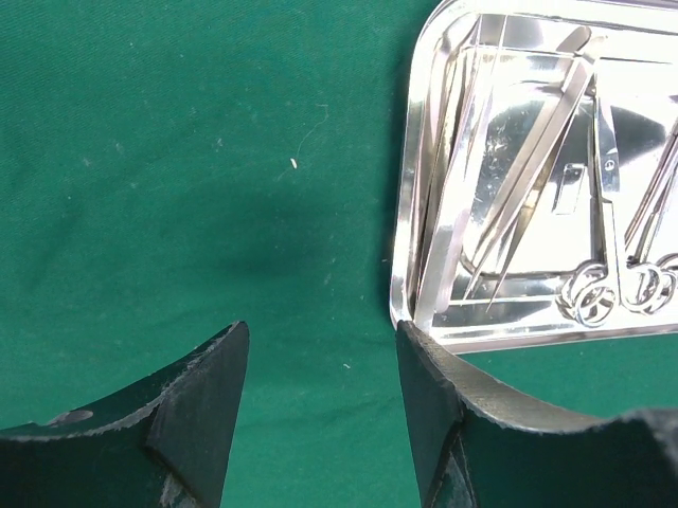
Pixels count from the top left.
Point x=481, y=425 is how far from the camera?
6.4 centimetres.

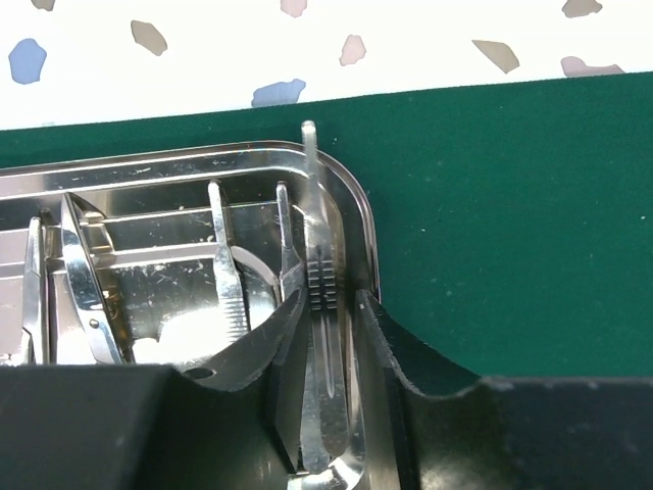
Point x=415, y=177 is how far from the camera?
14.6 centimetres.

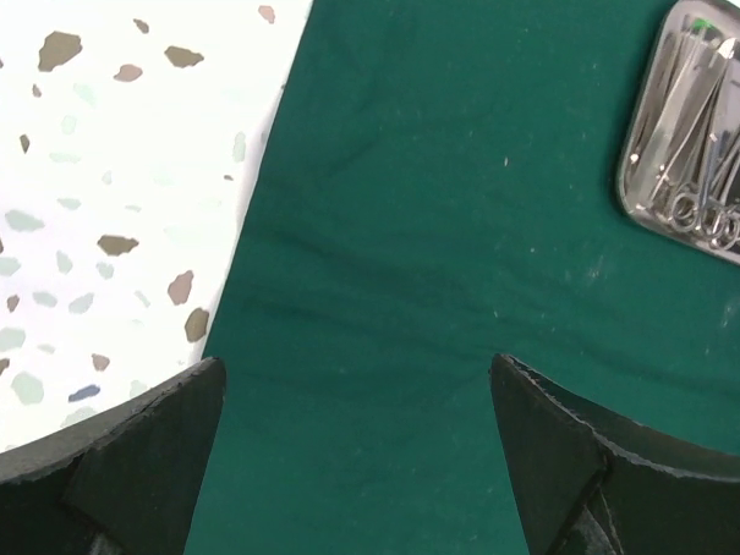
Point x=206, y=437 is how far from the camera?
13.1 centimetres.

